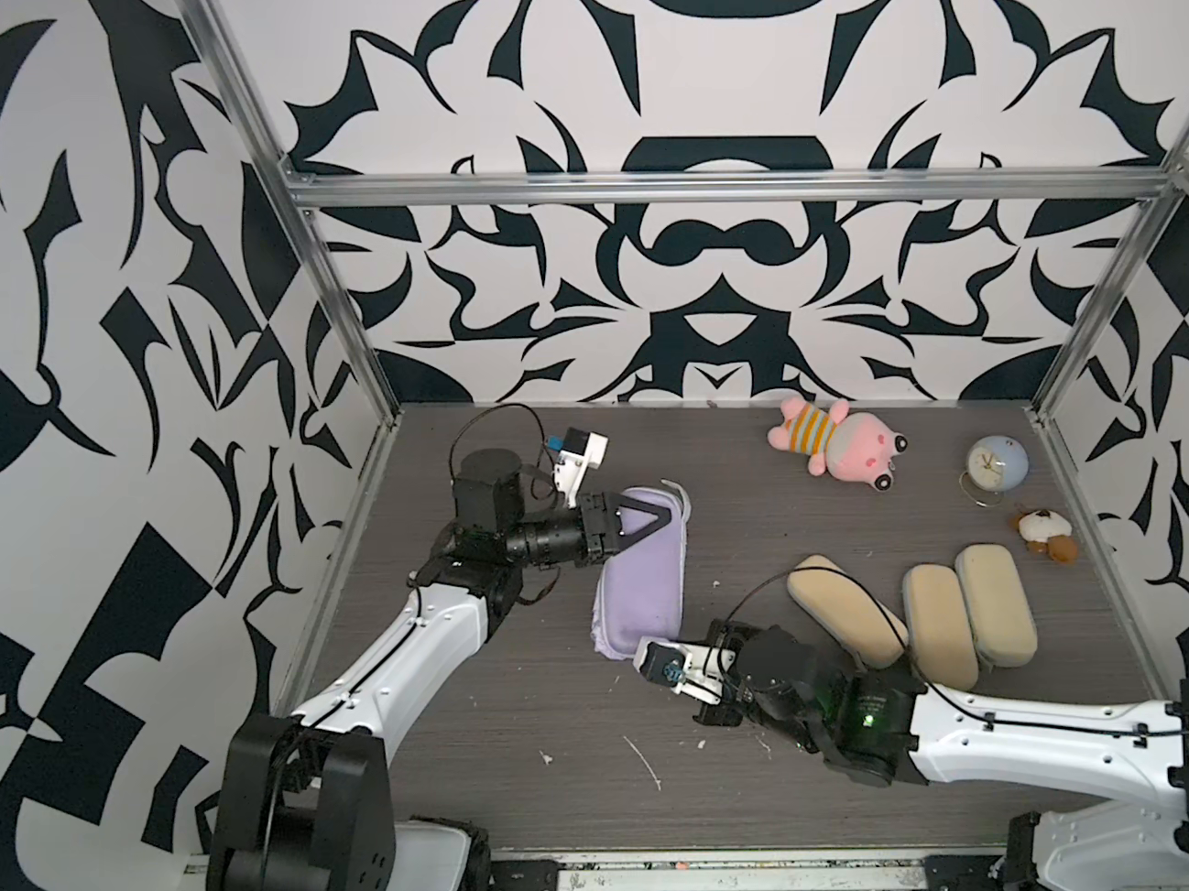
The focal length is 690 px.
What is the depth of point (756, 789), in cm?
82.9
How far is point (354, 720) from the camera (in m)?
0.454
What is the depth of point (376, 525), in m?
1.095
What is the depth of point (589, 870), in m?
0.782
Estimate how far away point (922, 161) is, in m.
0.944
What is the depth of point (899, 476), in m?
1.110
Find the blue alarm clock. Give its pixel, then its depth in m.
(998, 464), 1.051 m
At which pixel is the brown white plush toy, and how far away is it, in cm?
(1046, 531), 103.6 cm
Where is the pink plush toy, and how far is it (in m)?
(848, 445), 1.094 m
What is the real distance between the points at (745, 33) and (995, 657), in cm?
83.2
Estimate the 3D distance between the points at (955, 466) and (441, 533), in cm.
80.9
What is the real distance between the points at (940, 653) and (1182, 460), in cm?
42.8
